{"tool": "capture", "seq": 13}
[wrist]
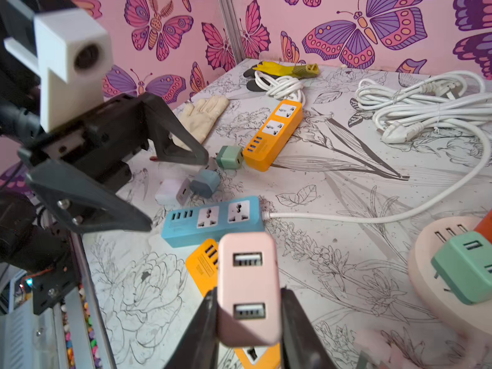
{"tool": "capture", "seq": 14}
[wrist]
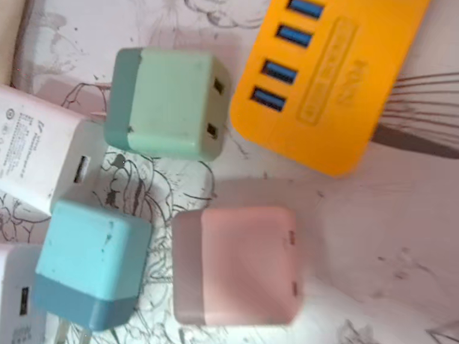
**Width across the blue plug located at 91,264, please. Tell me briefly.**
About 1.8 inches.

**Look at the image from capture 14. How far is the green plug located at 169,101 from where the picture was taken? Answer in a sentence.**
That's 6.5 inches.

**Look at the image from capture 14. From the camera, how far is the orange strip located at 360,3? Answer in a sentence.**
Its depth is about 5.2 inches.

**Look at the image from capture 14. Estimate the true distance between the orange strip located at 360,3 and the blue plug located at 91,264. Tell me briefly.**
About 5.4 inches apart.

